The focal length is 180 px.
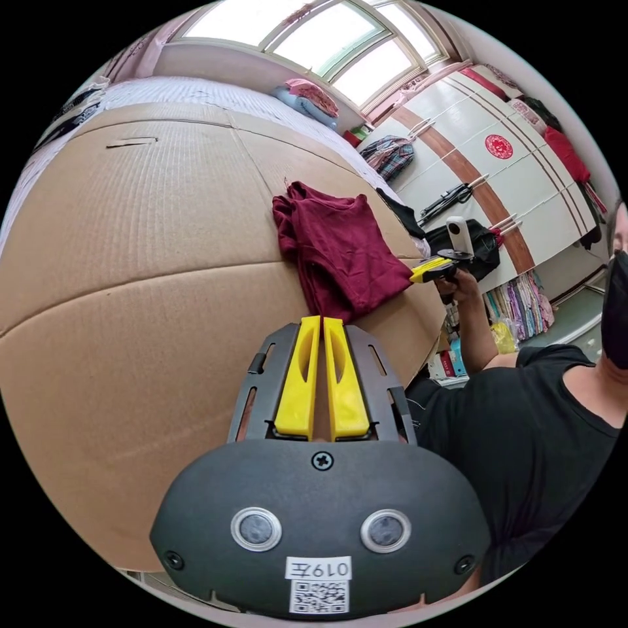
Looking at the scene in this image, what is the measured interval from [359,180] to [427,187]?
195.9 centimetres

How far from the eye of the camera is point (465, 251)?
1.098 ft

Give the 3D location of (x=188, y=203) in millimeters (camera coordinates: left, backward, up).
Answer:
(189, -198, 168)

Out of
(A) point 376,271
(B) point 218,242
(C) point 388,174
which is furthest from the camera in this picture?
(C) point 388,174

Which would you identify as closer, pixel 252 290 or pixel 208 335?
pixel 208 335

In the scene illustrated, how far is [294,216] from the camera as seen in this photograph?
10.63 inches

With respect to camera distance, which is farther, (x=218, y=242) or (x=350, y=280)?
(x=350, y=280)

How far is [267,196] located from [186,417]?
37.3 cm

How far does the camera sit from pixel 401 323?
1.406ft

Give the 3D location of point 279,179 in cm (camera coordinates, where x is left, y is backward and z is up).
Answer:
(9.0, -36.0, 33.0)

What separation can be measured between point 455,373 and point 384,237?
2393mm

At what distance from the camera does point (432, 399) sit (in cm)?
34.9

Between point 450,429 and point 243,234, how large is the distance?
1.583ft

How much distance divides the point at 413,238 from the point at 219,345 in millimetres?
1343

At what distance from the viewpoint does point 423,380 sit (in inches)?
16.99

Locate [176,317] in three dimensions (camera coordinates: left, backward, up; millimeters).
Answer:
(141, -153, 1)

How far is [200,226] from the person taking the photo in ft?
0.660

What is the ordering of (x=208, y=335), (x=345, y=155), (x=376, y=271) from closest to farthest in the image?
(x=208, y=335)
(x=376, y=271)
(x=345, y=155)

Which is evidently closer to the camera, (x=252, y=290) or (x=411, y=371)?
(x=252, y=290)

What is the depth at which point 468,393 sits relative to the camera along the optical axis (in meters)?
0.287

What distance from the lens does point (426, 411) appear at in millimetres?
318

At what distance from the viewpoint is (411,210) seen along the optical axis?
1228 mm

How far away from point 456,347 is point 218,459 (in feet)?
8.991
